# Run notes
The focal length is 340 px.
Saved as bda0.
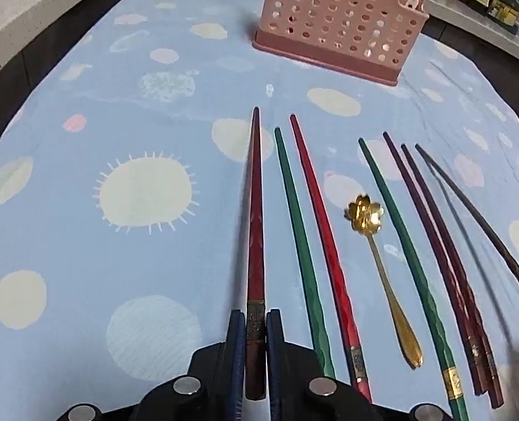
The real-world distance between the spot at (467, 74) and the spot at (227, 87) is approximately 48.6 centimetres.
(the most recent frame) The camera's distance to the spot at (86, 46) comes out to 31.7 centimetres.
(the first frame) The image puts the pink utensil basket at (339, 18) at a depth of 32.9 centimetres.
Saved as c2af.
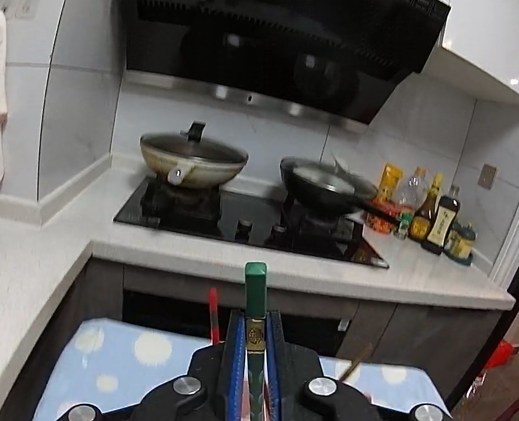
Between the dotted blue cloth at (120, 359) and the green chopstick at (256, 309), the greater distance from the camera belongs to the dotted blue cloth.
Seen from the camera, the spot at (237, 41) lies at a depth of 97.6 centimetres.
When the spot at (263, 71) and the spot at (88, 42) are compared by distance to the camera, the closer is the spot at (88, 42).
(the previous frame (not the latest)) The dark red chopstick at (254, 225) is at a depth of 19.7 centimetres.
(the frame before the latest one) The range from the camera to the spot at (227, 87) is 30.0 centimetres.
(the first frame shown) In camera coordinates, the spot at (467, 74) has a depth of 51.6 centimetres.
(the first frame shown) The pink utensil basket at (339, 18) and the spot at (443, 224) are 24.3 centimetres apart.
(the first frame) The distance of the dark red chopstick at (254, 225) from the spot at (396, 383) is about 12.1 centimetres.
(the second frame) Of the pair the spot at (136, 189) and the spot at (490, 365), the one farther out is the spot at (490, 365).
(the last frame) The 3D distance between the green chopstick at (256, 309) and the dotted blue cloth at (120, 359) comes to 45.6 centimetres.
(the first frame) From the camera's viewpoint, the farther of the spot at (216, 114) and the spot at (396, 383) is the spot at (216, 114).
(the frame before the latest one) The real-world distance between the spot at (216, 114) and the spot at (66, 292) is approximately 17.9 centimetres.
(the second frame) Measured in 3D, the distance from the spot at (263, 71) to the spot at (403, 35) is 46.5 centimetres.
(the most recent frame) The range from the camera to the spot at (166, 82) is 109.5 centimetres.
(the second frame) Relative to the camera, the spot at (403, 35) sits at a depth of 82.5 centimetres.
